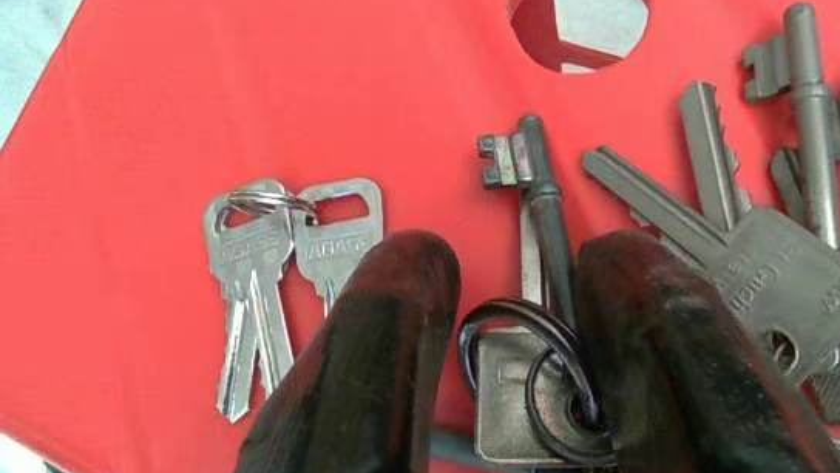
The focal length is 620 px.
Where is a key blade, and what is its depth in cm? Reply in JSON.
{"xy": [681, 224], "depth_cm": 10.8}
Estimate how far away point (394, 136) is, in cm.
13.4
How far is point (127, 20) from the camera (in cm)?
16.4
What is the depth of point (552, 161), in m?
0.124
